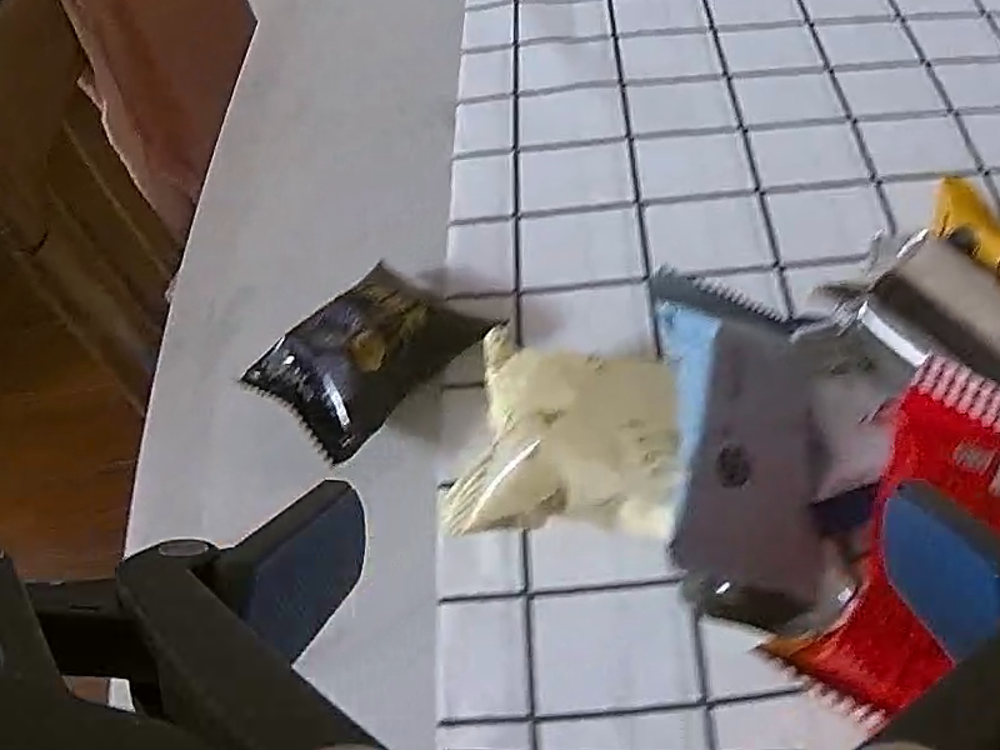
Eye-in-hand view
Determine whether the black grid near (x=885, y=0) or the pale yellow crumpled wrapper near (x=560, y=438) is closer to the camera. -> pale yellow crumpled wrapper
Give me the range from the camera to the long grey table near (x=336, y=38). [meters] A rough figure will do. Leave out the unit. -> 0.47
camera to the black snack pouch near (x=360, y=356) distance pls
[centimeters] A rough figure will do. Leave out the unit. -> 29
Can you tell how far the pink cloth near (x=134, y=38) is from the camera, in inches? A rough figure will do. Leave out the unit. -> 23
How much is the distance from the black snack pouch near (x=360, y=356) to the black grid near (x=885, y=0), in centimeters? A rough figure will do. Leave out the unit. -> 32
